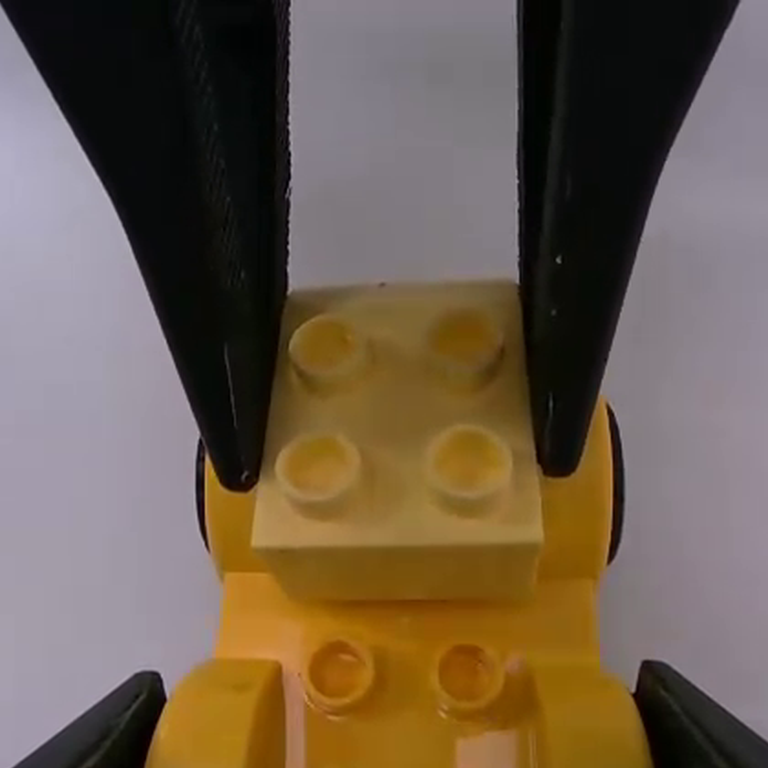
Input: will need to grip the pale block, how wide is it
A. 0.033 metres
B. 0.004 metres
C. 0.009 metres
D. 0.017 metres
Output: A. 0.033 metres
